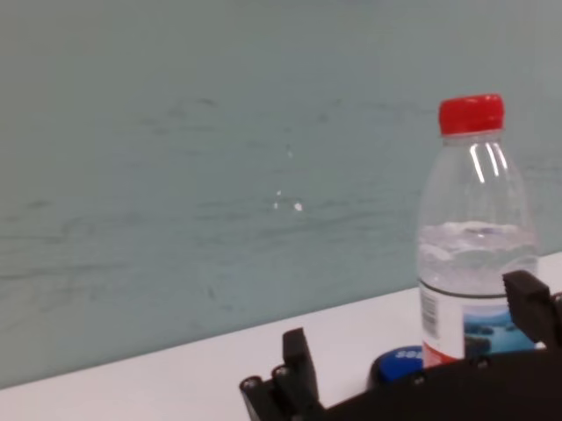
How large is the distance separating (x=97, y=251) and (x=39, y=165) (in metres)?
0.09

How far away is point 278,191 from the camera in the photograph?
21.86 inches

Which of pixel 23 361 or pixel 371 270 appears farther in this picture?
pixel 371 270

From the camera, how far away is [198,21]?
1.614ft

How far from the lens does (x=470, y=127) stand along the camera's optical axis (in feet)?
0.89

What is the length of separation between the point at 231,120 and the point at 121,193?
126mm

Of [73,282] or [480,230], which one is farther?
[73,282]

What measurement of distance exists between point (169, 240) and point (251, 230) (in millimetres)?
86

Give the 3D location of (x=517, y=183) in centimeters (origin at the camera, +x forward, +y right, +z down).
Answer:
(27.7, 12.0, -1.9)

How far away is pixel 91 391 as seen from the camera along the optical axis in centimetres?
45.6

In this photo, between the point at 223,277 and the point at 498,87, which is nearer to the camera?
the point at 223,277

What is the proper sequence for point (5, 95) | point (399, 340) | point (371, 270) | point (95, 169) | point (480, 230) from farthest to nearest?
1. point (371, 270)
2. point (399, 340)
3. point (95, 169)
4. point (5, 95)
5. point (480, 230)

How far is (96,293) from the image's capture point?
49.5 cm

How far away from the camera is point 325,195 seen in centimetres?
57.9

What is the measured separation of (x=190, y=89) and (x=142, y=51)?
52 mm

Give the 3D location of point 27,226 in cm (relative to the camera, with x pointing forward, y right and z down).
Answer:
(46.2, -22.5, 0.5)

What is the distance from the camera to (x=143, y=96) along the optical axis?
483 millimetres

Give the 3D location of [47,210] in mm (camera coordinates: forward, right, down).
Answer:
(466, -210, -8)

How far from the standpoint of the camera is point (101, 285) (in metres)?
0.50

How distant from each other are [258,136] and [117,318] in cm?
22.6

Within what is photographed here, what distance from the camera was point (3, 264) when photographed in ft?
1.51

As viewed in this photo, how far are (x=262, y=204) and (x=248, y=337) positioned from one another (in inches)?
5.40

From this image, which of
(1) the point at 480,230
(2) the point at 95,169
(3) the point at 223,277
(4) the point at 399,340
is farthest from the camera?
(3) the point at 223,277
